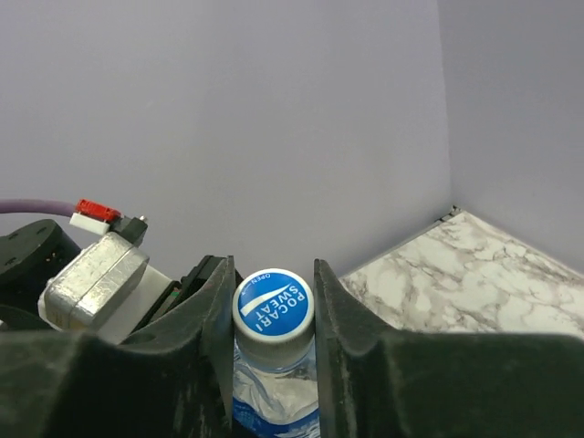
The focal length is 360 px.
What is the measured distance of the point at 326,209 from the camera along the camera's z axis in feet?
2.553

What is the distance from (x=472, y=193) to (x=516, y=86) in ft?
0.958

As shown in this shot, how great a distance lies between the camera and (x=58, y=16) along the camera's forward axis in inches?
18.11

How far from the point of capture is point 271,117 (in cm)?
63.6

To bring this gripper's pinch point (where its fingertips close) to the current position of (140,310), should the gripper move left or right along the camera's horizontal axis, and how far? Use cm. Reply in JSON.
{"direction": "left", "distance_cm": 8.1}

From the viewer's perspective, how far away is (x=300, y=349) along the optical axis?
0.115 m

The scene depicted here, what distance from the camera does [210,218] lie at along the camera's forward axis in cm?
67.6

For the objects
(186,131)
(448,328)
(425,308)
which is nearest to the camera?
(186,131)

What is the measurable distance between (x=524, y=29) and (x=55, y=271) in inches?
27.50

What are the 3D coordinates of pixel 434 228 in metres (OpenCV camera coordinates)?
(0.345, 0.017, 0.879)

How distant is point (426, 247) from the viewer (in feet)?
2.754

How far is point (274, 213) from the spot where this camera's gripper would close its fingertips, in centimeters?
58.1

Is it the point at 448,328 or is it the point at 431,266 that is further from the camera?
the point at 431,266

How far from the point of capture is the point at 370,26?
0.632 metres

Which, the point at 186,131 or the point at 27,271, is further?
the point at 186,131

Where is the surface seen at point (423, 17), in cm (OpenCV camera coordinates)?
(24.3, -38.4, 66.7)

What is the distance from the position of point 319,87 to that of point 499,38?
31.4 cm

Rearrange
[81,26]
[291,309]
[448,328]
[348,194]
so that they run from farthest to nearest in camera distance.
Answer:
[348,194], [448,328], [81,26], [291,309]

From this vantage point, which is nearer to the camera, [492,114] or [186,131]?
[186,131]

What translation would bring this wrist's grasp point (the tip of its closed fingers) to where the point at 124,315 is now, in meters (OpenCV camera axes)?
(-0.085, 0.030, 0.040)

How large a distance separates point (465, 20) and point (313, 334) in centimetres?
72.3

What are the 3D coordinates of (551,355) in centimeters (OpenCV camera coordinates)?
(2.3, 1.2, 3.2)

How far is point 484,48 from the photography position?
63.5 cm

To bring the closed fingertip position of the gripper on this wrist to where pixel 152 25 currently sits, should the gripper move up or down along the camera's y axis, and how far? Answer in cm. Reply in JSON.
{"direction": "up", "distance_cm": 29.9}

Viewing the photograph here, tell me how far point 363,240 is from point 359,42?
43.5 centimetres

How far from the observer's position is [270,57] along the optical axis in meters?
0.588
